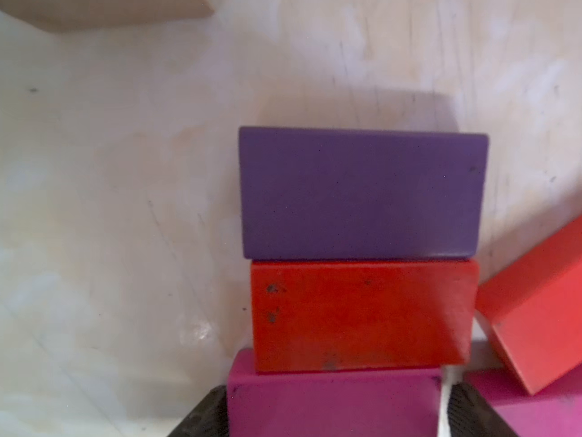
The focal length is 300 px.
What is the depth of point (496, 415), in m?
0.08
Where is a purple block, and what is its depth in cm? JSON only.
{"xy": [362, 193], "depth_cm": 7.4}
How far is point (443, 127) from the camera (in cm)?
8.6
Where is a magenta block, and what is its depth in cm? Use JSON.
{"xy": [332, 418], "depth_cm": 8.5}
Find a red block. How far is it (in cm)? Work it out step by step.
Position in the image: (362, 314)
Opposite edges: (252, 318), (473, 315)
Apparent size = √((473 - 252)² + (318 - 315)²) = 221 px
Real size ≈ 5.9 cm
Distance from the camera = focal length · real size / apparent size = 300 · 5.9 / 221 = 8.0 cm
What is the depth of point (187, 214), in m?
0.09
